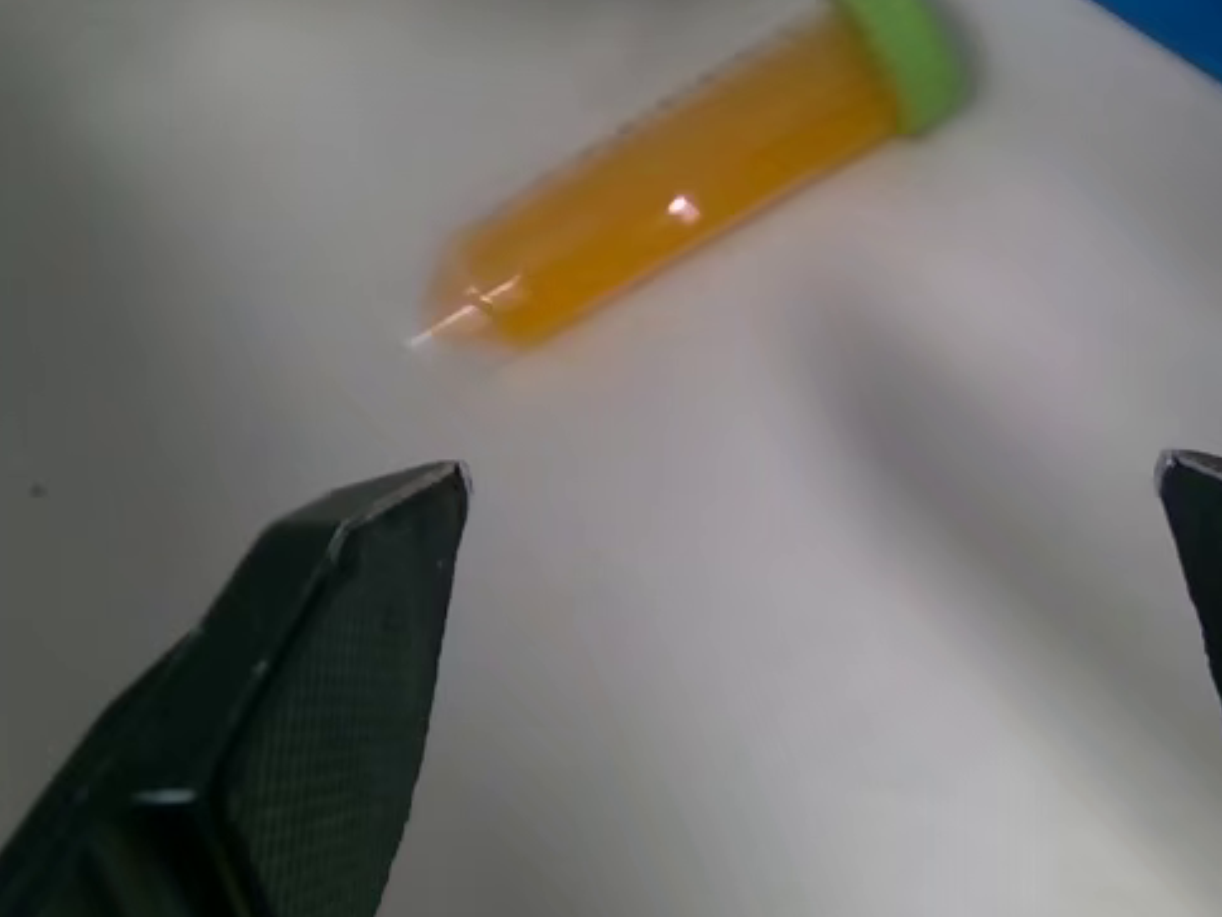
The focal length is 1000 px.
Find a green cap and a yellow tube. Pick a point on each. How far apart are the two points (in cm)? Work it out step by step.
Green cap: at (912, 39), depth ~ 18.9 cm
Yellow tube: at (799, 107), depth ~ 19.5 cm
Offset in the image plane ~ 2.4 cm
Depth offset = 19.5 - 18.9 = 0.6 cm
Total distance = sqrt(offset in the image plane**2 + depth offset**2) = sqrt(2.4**2 + 0.6**2) = 2.5 cm
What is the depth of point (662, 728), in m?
0.177
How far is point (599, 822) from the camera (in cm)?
17.2
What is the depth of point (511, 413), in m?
0.207
